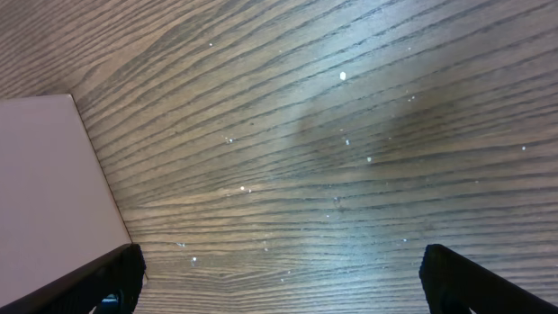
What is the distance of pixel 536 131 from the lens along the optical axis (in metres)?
0.148

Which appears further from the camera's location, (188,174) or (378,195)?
(188,174)

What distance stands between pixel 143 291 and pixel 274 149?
210 millimetres

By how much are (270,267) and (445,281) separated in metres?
0.165

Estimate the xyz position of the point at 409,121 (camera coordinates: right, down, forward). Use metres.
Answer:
(0.075, -0.021, 0.166)

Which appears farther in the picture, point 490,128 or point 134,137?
point 134,137

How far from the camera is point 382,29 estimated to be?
0.157m

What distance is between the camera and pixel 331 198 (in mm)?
195

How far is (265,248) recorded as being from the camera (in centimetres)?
22.4

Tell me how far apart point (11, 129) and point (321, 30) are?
0.722ft

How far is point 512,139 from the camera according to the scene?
0.152 metres

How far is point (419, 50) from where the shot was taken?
0.155 m

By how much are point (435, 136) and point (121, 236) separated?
0.264 meters

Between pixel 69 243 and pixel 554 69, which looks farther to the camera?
pixel 69 243

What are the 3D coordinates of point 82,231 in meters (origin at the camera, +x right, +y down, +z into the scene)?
(-0.157, 0.060, 0.231)

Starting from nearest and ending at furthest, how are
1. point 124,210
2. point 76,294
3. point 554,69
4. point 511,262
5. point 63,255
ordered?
point 76,294 → point 554,69 → point 511,262 → point 63,255 → point 124,210

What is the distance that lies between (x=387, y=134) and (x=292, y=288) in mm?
138

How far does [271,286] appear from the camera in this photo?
0.233 meters

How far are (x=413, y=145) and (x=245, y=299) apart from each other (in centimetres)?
18.2

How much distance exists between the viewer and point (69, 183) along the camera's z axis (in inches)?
9.03

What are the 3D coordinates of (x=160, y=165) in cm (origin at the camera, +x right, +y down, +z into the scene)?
(-9.5, 0.6, 23.4)

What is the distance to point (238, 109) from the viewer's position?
0.198 m

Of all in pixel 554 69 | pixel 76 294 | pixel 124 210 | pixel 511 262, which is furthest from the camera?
pixel 124 210
